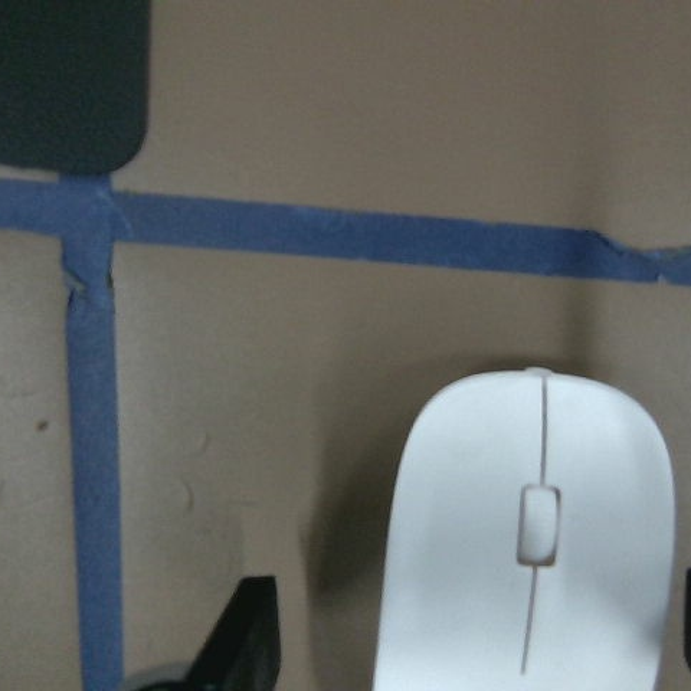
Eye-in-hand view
> How far left/right, up/down and in/out from the fingertips is the mouse? No need to be exact.
To get to the mouse: 1 cm to the right, 2 cm up and 3 cm back.
